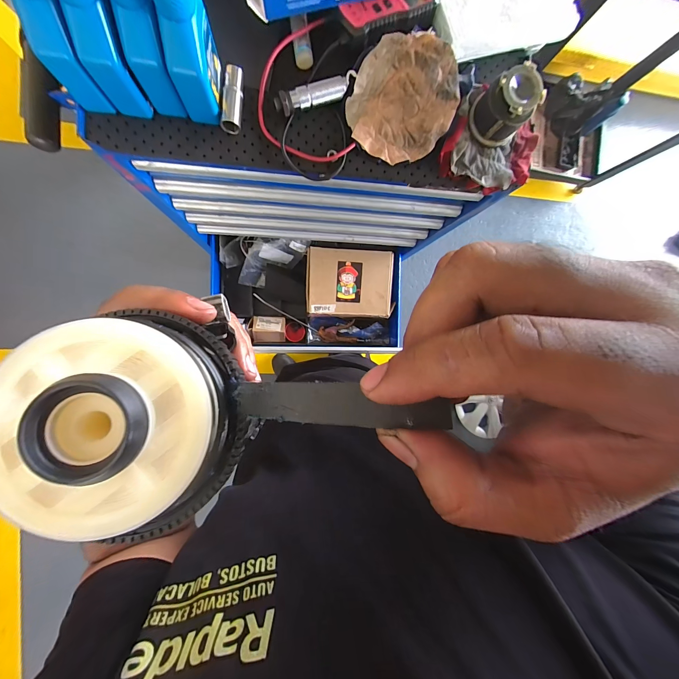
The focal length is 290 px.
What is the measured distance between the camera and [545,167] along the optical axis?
1558 millimetres

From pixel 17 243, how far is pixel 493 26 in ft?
5.610

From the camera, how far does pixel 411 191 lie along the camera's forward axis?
53.3 centimetres

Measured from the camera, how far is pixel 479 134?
0.468 m

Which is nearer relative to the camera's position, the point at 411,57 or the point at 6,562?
the point at 411,57

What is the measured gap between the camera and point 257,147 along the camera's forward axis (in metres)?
0.439

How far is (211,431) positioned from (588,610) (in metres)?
0.225

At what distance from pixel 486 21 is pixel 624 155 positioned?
204.2 cm

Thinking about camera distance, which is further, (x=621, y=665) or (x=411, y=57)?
(x=411, y=57)

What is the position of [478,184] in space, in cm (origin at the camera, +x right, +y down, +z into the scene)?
(22.9, -25.3, 48.1)

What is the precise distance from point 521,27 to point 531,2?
4.3cm

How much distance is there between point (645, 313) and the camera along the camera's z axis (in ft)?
0.231

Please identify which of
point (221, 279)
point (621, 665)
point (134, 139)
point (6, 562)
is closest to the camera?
point (621, 665)

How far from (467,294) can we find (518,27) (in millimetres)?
635

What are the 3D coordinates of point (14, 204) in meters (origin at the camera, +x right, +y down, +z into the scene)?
(-1.303, -0.539, 1.174)

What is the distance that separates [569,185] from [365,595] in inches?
89.61

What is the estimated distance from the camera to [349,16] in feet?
1.335

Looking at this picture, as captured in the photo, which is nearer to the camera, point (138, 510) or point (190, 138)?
point (138, 510)

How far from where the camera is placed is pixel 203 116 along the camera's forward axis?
1.326 feet

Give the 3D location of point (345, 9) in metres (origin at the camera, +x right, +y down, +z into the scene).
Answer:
(0.008, -0.456, 0.407)

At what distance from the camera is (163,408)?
117 mm

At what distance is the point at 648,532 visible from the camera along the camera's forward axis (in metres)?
0.201

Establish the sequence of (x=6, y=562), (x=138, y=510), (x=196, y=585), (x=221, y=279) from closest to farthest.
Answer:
(x=138, y=510) < (x=196, y=585) < (x=221, y=279) < (x=6, y=562)
